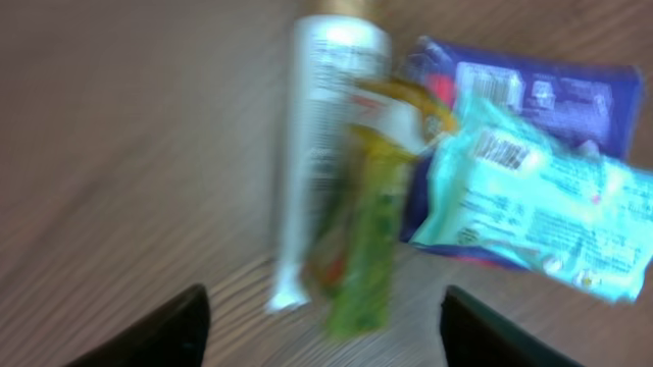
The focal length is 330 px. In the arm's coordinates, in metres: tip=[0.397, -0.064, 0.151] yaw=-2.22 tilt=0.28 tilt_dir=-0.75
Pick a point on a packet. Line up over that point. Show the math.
Packet: at (536, 204)
Where the gripper would land: (319, 207)
Error right in the image ≈ 0.113 m
Error up in the image ≈ 0.013 m
Image right, in the arm's axes = (cos(yaw), sin(yaw)) = (cos(-2.22), sin(-2.22)) = (-0.605, -0.797)
Image up, in the arm's axes = (-sin(yaw), cos(yaw)) = (0.797, -0.605)
Move = error right × image right + error up × image up = 0.113 × (-0.605, -0.797) + 0.013 × (0.797, -0.605) = (-0.058, -0.098) m
New position = tip + move = (0.397, -0.064) + (-0.058, -0.098) = (0.339, -0.162) m
Length of the move = √((-0.058)² + (-0.098)²) = 0.114 m
Lined up before the move (within 0.02 m)? 0.114 ≥ 0.02, so no
